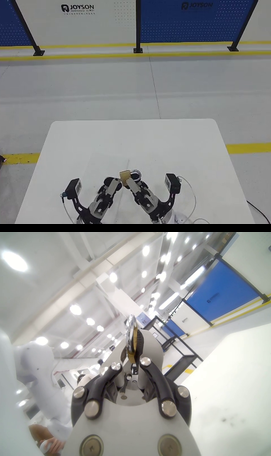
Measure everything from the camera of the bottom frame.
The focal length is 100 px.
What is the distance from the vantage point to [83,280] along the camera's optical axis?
342.2cm

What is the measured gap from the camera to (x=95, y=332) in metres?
5.880

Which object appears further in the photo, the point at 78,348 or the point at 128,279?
the point at 78,348

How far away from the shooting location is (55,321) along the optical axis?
3.739 meters

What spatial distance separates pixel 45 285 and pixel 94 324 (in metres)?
2.636

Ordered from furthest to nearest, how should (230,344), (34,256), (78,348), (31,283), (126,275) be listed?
1. (78,348)
2. (126,275)
3. (31,283)
4. (34,256)
5. (230,344)

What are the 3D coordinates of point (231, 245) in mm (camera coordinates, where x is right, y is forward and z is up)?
(1459, 1319, 1365)

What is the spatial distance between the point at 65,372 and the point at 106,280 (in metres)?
4.792

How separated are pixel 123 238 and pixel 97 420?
499.9cm

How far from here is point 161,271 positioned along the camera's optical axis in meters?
5.548

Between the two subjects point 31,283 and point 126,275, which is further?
point 126,275

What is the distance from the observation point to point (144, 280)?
17.552 ft

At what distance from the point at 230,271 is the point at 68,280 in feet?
14.207

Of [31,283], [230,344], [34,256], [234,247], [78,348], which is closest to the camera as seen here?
[230,344]

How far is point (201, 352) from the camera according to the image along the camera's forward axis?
1.994 meters

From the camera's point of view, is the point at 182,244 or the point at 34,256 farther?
the point at 182,244

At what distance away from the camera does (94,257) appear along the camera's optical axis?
10.968ft

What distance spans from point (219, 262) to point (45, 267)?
13.524 ft

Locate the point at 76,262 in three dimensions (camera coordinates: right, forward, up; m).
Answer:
(-1.784, 3.081, 2.366)

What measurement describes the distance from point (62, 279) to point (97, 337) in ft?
11.369

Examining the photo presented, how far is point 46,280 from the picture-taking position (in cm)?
290.1

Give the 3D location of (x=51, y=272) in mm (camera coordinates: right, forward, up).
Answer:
(-2447, 2845, 1923)

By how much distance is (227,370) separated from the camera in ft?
1.187
